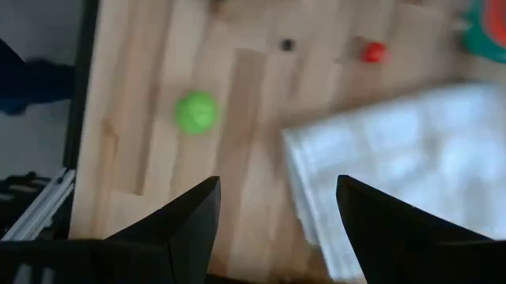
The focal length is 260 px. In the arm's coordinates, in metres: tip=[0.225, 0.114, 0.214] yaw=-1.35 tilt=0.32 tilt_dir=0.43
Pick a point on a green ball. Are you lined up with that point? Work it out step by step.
Green ball: pixel (195, 106)
Spot straight below the gripper: (278, 148)
Gap right in the picture ≈ -0.093 m
Gap up in the picture ≈ 0.050 m
Picture right, in the arm's axes = (cos(yaw), sin(yaw)) = (cos(-1.35), sin(-1.35)) = (0.219, -0.976)
Picture up, in the arm's axes = (-sin(yaw), cos(yaw)) = (0.976, 0.219)
Move = gap right × picture right + gap up × picture up = -0.093 × (0.219, -0.976) + 0.050 × (0.976, 0.219) = (0.028, 0.102) m
New position = tip + move = (0.225, 0.114) + (0.028, 0.102) = (0.253, 0.216) m
Length of the move = √(0.028² + 0.102²) = 0.106 m
Lined up (within 0.02 m)? 0.106 ≥ 0.02, so no
